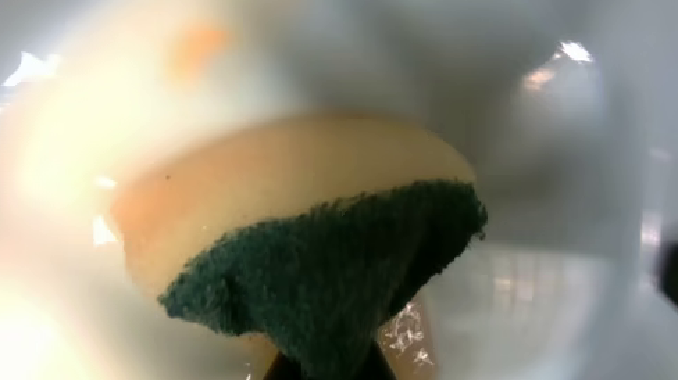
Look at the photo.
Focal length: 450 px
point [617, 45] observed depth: 99 mm.
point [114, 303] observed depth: 85 mm.
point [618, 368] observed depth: 136 mm.
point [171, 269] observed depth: 84 mm.
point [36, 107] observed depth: 73 mm.
